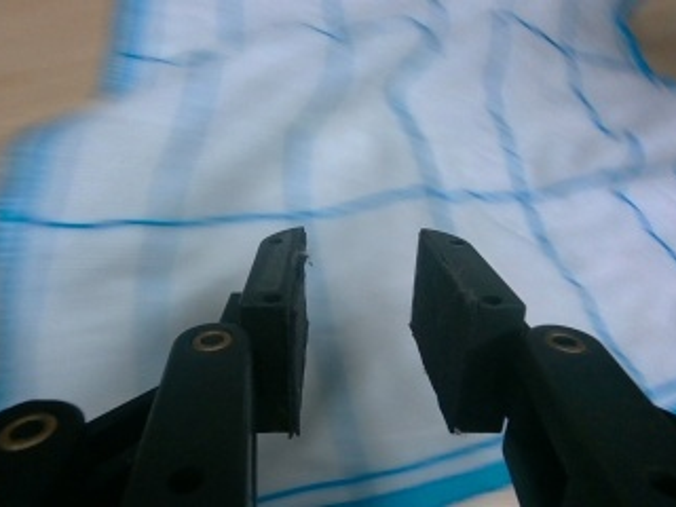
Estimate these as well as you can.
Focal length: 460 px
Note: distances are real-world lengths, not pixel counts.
the point at x=246, y=161 ↔ the point at x=537, y=482 distance	13.2 cm.
distance camera to the point at x=271, y=459	11.5 cm.
real distance the cloth near x=379, y=148 to the point at x=53, y=178	11.4 cm.
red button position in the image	Not in this picture.
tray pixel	Not in frame.
